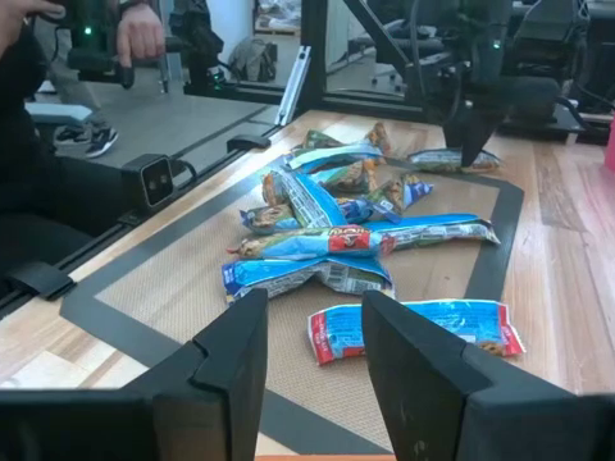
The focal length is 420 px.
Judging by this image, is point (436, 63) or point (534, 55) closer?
point (436, 63)

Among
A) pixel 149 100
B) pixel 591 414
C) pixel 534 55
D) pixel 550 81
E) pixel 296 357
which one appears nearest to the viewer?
pixel 591 414

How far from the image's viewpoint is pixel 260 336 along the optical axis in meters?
0.084

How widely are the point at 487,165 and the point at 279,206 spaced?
0.301m

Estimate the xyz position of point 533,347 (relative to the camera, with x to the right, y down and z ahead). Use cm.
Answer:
(14.8, 7.7, 28.3)

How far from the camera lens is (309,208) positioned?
1.217 ft

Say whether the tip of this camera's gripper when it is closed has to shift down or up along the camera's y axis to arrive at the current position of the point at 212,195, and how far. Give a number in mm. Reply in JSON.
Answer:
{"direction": "up", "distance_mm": 58}

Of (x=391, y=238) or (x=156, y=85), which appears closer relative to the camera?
(x=391, y=238)

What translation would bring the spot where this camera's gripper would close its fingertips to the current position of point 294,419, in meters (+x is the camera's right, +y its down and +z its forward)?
(-0.010, 0.086, 0.120)

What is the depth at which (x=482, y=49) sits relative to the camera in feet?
1.440

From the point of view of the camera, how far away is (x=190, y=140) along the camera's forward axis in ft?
8.783

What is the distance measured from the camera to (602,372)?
0.881ft

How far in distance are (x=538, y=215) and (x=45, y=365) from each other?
45.5 cm

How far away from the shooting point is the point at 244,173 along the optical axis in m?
0.511

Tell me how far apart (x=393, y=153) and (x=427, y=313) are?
35.2 cm

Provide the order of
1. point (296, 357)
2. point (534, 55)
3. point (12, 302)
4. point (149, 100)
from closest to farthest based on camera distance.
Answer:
point (296, 357)
point (12, 302)
point (534, 55)
point (149, 100)

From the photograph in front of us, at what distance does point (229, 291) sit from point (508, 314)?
20.3 centimetres

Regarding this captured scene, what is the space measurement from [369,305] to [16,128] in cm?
57.0

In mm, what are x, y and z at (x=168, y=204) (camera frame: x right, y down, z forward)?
(-150, -28, 437)

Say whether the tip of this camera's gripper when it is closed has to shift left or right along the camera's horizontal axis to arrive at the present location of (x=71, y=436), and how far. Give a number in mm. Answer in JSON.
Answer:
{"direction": "left", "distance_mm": 23}

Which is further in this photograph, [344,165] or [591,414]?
[344,165]

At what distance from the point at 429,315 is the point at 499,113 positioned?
1.022 feet

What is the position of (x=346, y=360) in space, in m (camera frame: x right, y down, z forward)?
(0.024, 0.083, 0.267)

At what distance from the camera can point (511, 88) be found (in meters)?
0.431

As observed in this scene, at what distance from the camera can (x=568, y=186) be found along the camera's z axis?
1.657 ft

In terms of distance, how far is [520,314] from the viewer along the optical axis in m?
0.311

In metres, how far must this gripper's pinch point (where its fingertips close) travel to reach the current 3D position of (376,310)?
0.020
